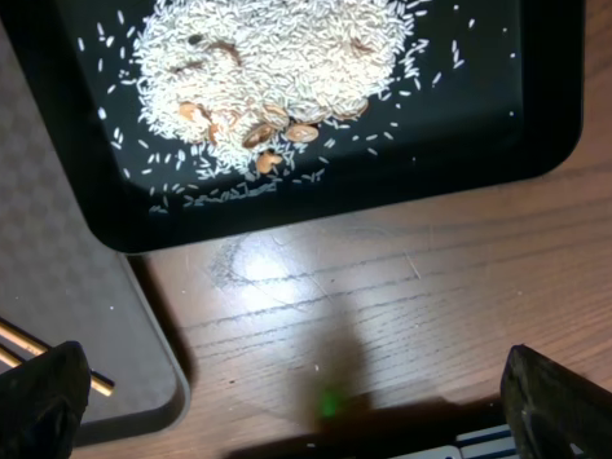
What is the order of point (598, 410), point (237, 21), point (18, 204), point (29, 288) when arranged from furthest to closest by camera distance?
point (29, 288) → point (18, 204) → point (237, 21) → point (598, 410)

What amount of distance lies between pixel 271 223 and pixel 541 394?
17.7 centimetres

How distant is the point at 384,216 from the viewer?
27.8 centimetres

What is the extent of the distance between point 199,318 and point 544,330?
0.252 m

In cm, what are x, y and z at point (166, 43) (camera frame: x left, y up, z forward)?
(7.9, 10.6, 23.3)

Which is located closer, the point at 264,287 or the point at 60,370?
the point at 60,370

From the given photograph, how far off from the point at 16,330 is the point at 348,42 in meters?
0.316

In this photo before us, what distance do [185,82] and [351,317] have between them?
0.193 m

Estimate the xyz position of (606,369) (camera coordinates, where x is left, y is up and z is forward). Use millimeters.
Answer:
(-226, -105, 324)

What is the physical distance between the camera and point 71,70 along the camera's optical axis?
0.237 metres

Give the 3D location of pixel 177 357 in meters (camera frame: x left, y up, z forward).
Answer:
(0.100, -0.100, 0.324)

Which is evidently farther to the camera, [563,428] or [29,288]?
[29,288]

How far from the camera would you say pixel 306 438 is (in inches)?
13.99

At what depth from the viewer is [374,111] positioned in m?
0.249

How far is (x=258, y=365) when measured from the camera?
325 millimetres

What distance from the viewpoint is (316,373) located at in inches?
12.90

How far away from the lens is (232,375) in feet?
1.081

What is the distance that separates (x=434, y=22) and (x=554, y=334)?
23.5 cm

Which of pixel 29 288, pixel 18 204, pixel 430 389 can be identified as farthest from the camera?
pixel 430 389

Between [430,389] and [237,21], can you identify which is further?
[430,389]

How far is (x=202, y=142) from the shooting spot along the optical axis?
0.840ft

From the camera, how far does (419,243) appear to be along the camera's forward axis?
0.934 feet

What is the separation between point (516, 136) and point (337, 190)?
0.365 ft
